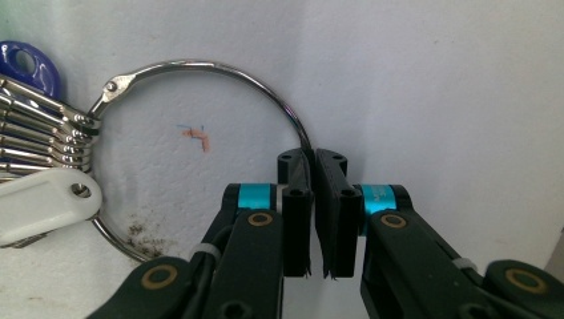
So how far away from us is the blue tag located at (x=25, y=63) in this picture?
Answer: Roughly 95 mm
What's the distance to the white tag located at (x=40, y=202) from the camera position?
Answer: Roughly 102 mm
Tell me how far it is between the blue tag located at (x=25, y=63) and the white tag located at (x=40, y=202).
Answer: Roughly 48 mm
What's the camera's distance to the spot at pixel (x=507, y=137)?
Answer: Roughly 104 mm
depth of the spot at pixel (x=150, y=80)
Answer: Roughly 98 mm
Is the separation between the spot at pixel (x=470, y=197) and the camera under 70 mm?
Answer: No
Checking: how far is the spot at pixel (x=432, y=49) from my camera right now?
Answer: Roughly 93 mm
Estimate how far from the lens the spot at pixel (x=526, y=37) is.
Answer: Roughly 92 mm
